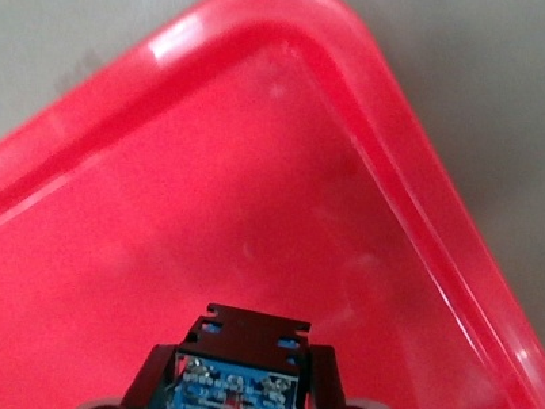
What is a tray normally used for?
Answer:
Holding or carrying things
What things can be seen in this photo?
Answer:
A red tray, a grey surface, and part of a black gripper with a blue circuit board
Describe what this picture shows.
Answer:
A shiny red tray with a rounded corner lies on a grey surface, with a black gripper part and a blue circuit board at the bottom edge.
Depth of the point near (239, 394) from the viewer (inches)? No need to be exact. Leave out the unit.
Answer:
5
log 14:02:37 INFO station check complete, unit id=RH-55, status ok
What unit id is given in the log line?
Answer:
RH-55
